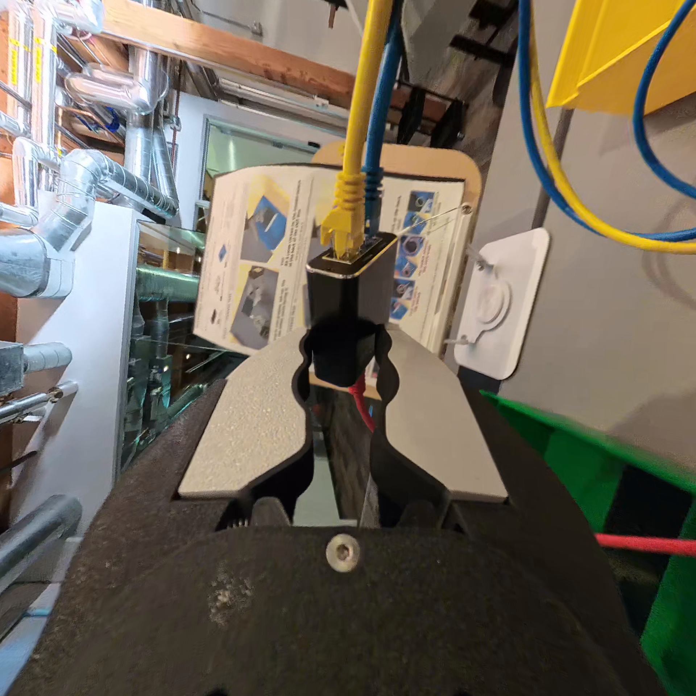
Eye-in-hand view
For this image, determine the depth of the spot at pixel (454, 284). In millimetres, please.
Roughly 373 mm.
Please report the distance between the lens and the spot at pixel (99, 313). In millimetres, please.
The depth is 2396 mm.
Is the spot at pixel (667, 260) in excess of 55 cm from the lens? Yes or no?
no
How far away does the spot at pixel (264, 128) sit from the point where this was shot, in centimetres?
The camera is 354.9 cm from the spot at pixel (264, 128).
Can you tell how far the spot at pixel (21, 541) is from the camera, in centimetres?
About 211.9 cm.
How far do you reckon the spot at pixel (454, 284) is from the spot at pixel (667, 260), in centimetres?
I get 19.0 cm.
